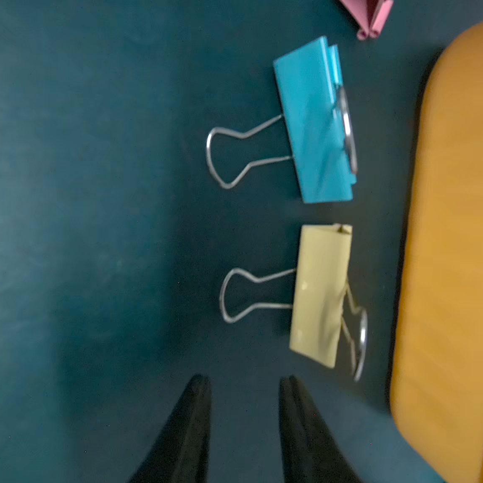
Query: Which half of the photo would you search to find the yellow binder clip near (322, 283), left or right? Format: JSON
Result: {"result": "right"}
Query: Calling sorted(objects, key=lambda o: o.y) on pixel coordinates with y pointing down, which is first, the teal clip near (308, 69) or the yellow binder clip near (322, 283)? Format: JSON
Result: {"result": "the teal clip"}
